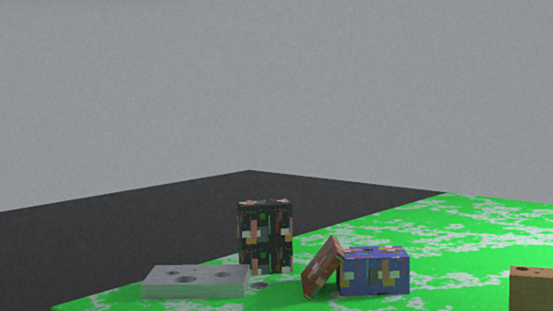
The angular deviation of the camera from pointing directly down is 83°.
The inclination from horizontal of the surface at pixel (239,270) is 0°.
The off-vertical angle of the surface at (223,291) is 0°.
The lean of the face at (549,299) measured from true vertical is 0°.
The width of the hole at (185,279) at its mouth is 1.2 inches.
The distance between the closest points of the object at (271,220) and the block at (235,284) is 0.2 inches.
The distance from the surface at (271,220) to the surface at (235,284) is 5.2 inches.
